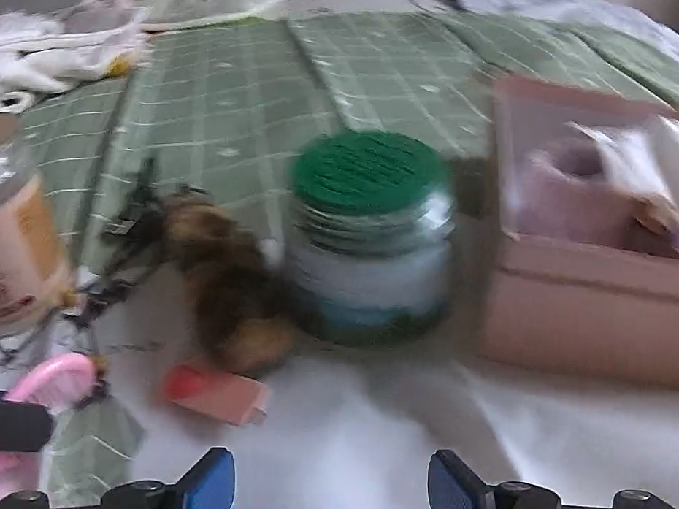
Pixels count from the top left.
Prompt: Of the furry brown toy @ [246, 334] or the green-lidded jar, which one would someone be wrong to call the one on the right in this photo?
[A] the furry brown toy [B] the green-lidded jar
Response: A

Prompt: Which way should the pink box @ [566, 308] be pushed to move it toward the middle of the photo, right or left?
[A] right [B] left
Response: B

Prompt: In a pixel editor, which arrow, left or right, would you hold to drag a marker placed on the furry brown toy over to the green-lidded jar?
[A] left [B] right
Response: B

